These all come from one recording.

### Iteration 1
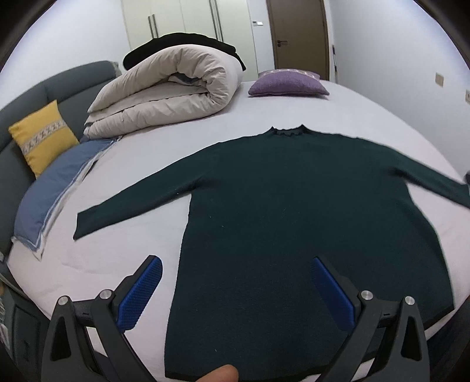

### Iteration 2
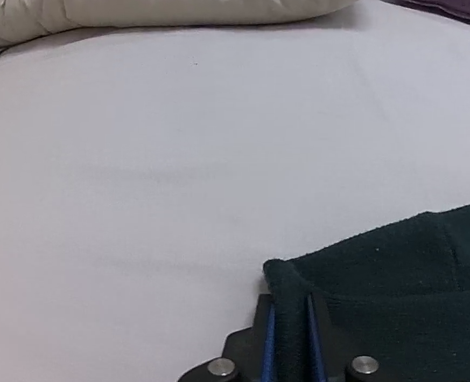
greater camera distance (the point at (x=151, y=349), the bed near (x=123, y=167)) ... the bed near (x=123, y=167)
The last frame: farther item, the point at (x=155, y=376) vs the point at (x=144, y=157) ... the point at (x=144, y=157)
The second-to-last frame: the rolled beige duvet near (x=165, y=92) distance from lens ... 59.2 cm
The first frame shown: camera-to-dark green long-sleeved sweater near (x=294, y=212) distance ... 27.1 cm
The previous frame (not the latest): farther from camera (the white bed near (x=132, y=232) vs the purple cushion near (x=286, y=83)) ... the purple cushion
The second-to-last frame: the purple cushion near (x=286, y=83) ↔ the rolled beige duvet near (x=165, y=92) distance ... 54.3 cm
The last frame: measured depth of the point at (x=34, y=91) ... 27.0 cm
